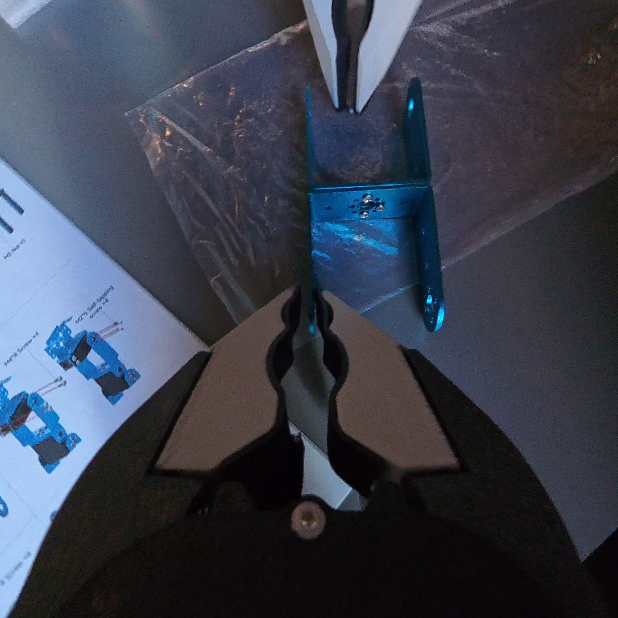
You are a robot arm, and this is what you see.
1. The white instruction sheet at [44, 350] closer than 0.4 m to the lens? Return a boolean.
true
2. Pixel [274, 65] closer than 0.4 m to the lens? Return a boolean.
true
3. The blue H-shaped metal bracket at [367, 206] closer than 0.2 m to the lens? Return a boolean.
true
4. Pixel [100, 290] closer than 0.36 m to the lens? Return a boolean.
true
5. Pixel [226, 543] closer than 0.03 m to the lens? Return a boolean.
false
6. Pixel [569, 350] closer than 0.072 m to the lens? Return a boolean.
false
